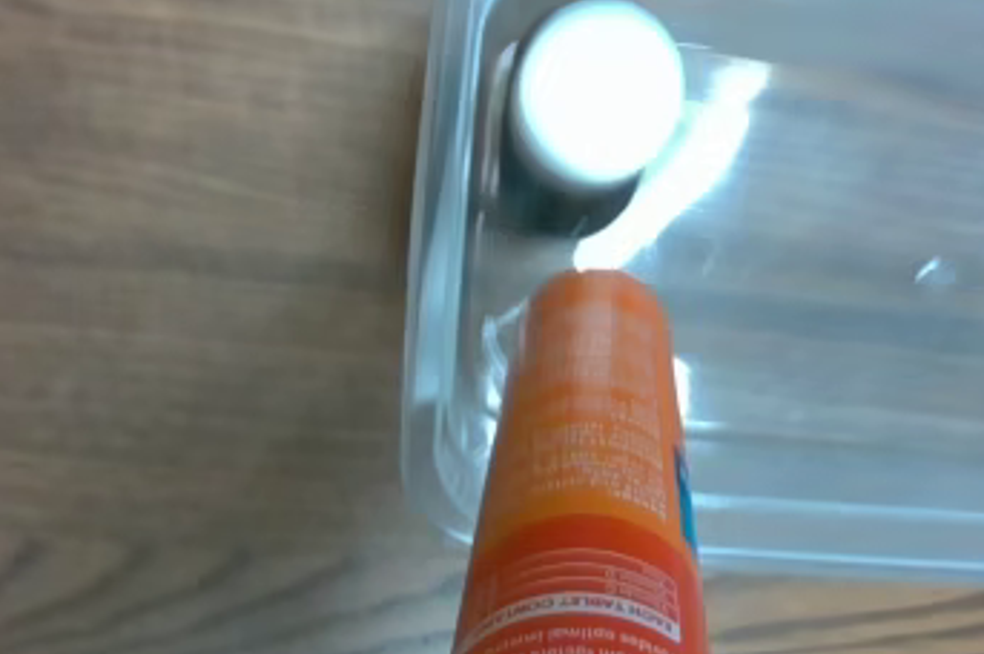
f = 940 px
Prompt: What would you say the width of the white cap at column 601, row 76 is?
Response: Close to 0.030 m.

